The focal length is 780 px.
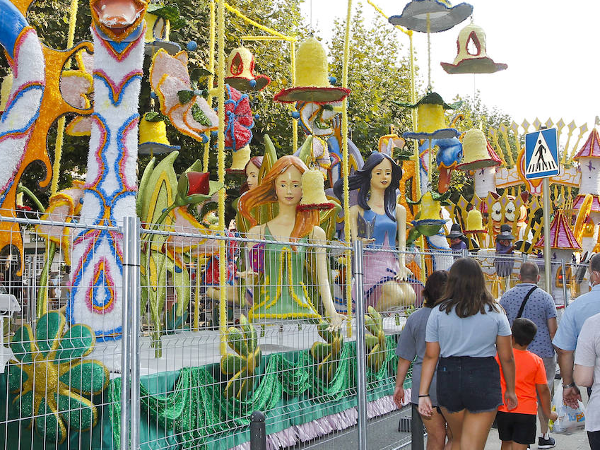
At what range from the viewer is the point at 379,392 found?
8.76m

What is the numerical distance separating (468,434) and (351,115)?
17220 millimetres

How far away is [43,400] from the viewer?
546 centimetres

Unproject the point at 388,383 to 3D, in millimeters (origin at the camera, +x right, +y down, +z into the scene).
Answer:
(1012, 1818, 9112)

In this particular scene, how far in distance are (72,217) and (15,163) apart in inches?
31.9

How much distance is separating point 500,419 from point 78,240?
3805mm

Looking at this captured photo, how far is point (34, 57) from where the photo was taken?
7302 mm

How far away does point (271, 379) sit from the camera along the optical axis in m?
6.88

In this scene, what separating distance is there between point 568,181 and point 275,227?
12051 mm

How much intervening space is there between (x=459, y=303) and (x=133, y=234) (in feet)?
6.74

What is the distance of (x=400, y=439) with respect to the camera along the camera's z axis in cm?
820

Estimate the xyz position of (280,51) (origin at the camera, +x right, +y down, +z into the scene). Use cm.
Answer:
(-50, -440, 1963)

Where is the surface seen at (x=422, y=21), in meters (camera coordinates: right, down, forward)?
(1.83, -3.05, 11.68)

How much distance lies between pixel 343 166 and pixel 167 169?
2.31 meters

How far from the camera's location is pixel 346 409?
8.40 meters

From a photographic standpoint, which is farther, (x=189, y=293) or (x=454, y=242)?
(x=454, y=242)

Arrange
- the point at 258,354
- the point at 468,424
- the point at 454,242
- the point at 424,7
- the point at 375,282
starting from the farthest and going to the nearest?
the point at 454,242 > the point at 424,7 > the point at 375,282 > the point at 258,354 > the point at 468,424

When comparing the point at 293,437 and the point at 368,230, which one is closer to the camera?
the point at 293,437

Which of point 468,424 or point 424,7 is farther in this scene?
point 424,7

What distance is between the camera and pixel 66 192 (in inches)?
349

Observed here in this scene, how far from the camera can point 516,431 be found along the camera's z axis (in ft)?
18.4

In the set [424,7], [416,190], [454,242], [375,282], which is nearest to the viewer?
[375,282]

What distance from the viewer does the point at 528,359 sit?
19.1 ft
